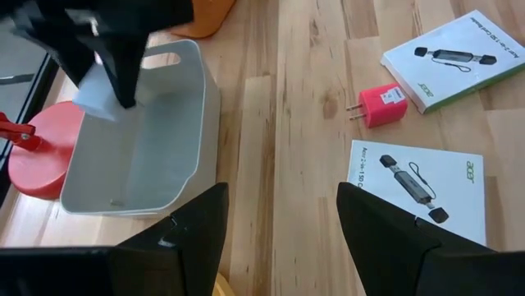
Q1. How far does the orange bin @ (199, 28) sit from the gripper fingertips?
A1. 369 millimetres

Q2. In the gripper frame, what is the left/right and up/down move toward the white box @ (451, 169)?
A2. right: 166 millimetres, down: 47 millimetres

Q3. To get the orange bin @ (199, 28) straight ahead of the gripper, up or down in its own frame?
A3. up

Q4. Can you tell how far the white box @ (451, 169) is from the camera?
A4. 248 millimetres

